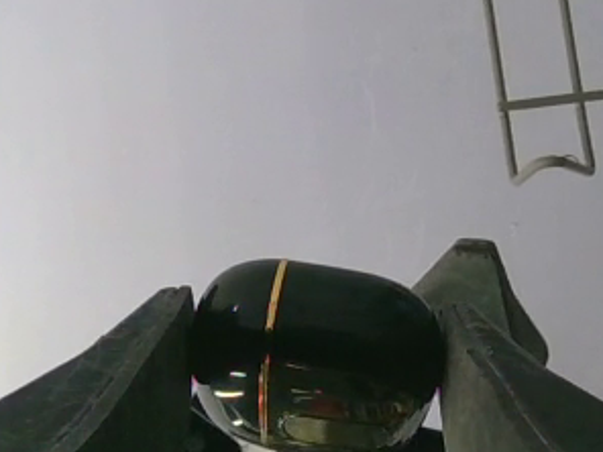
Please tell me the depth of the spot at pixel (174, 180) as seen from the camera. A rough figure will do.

Approximately 31 in

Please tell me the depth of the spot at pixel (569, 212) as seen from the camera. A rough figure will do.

Approximately 29 in

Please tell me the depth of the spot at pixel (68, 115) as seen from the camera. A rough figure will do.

Approximately 31 in

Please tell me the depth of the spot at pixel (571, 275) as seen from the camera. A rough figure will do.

Approximately 29 in

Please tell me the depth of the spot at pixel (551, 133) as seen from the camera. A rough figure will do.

Approximately 30 in

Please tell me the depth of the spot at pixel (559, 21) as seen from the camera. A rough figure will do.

Approximately 30 in

